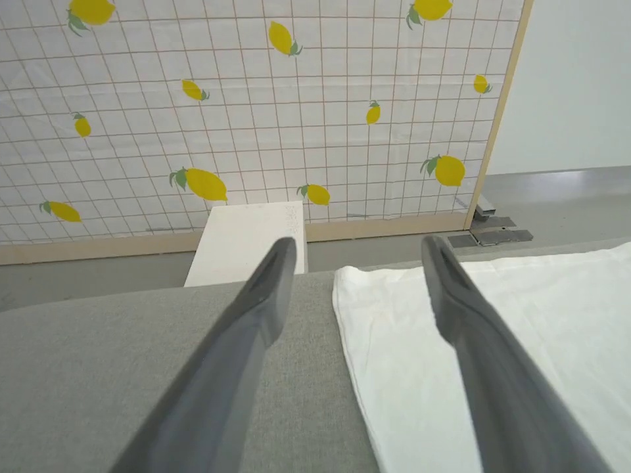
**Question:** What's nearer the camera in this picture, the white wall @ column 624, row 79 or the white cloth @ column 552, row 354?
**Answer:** The white cloth

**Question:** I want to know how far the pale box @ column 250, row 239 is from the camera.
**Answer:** 726 millimeters

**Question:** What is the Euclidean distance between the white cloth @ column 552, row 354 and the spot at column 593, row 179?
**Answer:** 1263 millimeters

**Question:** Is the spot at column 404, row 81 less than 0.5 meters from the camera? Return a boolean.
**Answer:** False

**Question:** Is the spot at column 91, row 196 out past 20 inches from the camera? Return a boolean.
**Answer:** True

